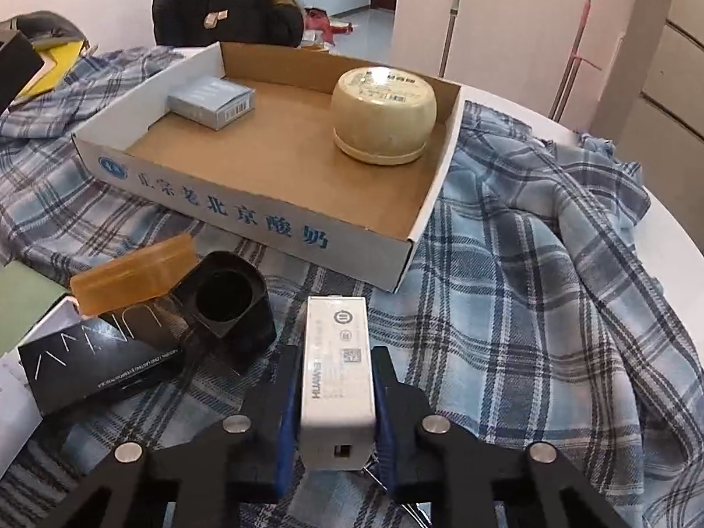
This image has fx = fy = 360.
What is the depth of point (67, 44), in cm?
43.0
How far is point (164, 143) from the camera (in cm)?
25.2
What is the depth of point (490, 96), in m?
0.353
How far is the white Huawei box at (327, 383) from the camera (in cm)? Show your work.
True span ≈ 2.0 cm
Opposite edges: (300, 382), (373, 385)
Span in the image = √((373 - 300)² + (385 - 382)²) = 73 px
Distance from the camera = focal length · true span / span in the image = 360 · 2.0 / 73 = 9.9 cm
